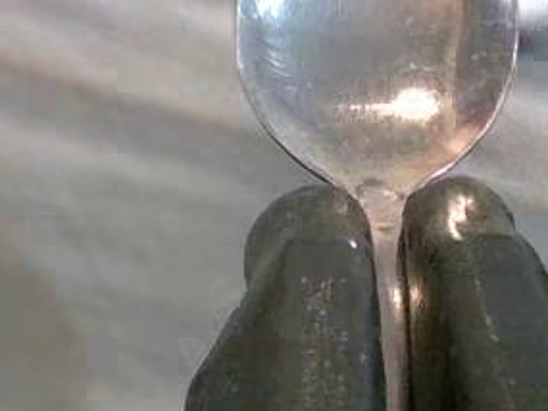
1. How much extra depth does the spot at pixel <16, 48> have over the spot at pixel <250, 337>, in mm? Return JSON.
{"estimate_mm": 268}
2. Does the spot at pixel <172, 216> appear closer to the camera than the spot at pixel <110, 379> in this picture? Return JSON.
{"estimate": false}
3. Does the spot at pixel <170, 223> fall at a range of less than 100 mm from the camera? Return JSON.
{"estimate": false}
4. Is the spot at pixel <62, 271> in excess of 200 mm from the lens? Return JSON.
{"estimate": true}
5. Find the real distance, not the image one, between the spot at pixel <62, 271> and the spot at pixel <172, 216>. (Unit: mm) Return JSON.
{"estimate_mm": 46}
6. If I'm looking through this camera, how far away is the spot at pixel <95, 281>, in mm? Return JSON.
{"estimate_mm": 236}
